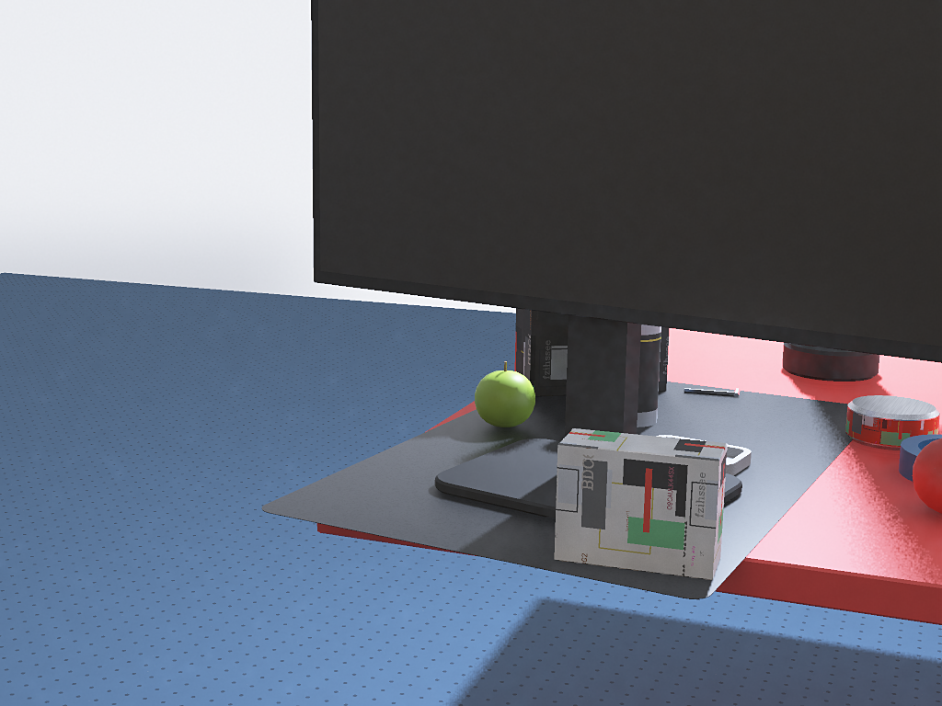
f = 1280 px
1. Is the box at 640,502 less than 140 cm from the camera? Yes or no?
Yes
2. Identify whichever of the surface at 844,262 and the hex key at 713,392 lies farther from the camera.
hex key at 713,392
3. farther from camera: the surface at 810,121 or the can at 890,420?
can at 890,420
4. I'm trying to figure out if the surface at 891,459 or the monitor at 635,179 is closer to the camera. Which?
monitor at 635,179
